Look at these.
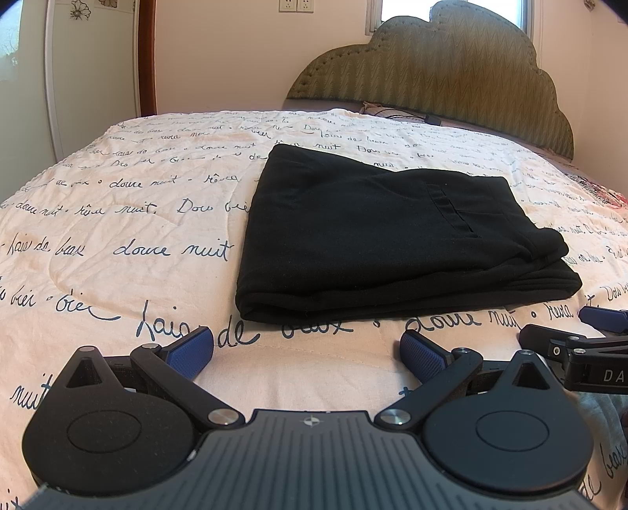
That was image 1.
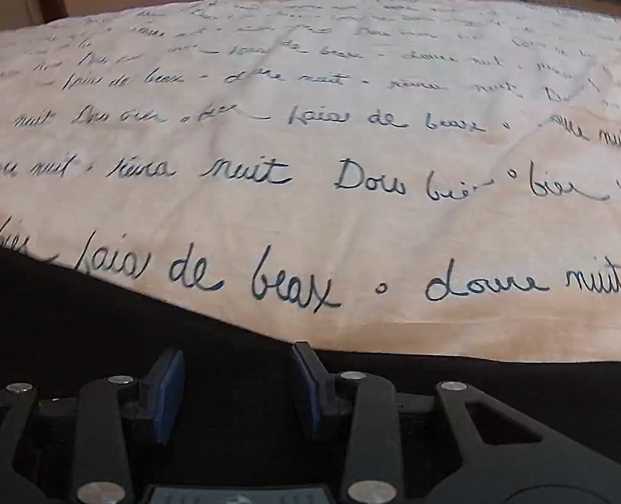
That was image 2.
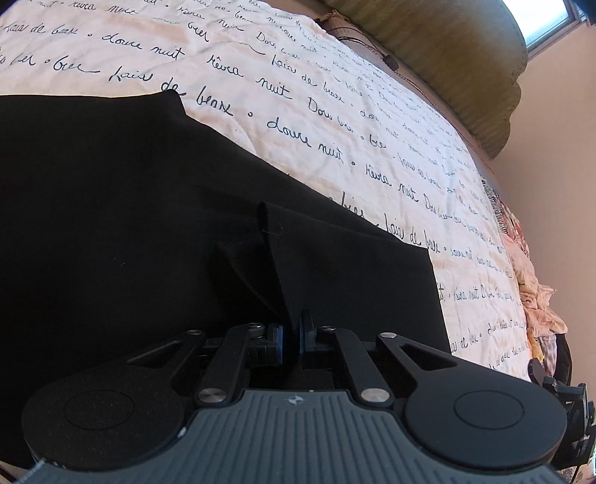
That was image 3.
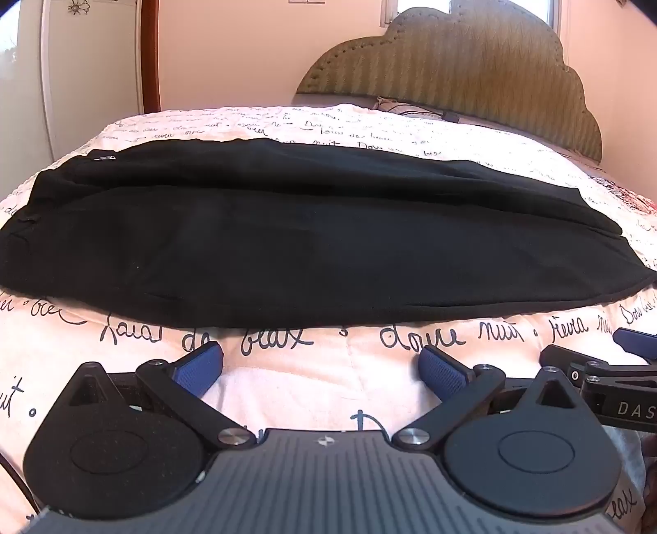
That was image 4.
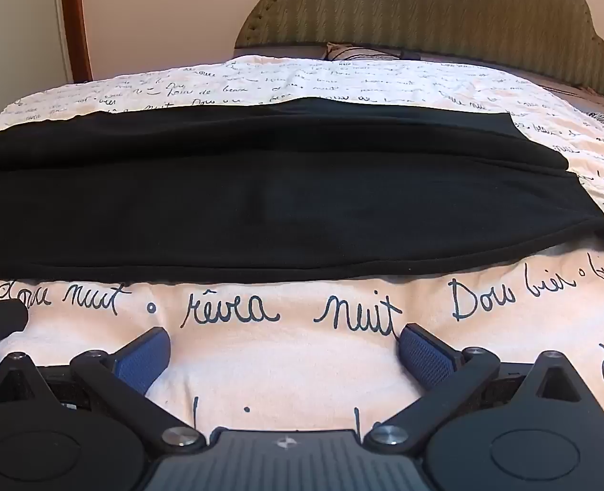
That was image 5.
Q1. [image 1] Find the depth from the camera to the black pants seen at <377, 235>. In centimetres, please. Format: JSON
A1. {"answer_cm": 18.3}

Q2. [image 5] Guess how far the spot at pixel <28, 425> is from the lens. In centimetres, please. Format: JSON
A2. {"answer_cm": 4.9}

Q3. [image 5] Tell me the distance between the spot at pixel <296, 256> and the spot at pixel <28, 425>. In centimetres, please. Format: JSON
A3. {"answer_cm": 14.0}

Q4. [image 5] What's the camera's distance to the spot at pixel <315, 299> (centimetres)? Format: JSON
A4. {"answer_cm": 16.0}

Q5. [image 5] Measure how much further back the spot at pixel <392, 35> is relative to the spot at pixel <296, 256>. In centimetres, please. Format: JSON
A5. {"answer_cm": 114.8}

